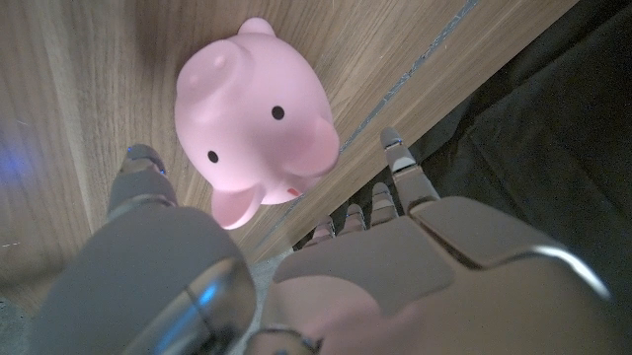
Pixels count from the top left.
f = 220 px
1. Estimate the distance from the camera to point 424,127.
20.1 inches.
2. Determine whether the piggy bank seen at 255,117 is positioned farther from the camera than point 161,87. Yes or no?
No.
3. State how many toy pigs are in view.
One
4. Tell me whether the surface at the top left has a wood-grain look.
Yes, it does.
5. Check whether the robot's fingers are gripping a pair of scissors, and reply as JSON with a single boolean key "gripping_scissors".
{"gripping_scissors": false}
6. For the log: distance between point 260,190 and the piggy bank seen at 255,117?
1.7 inches.
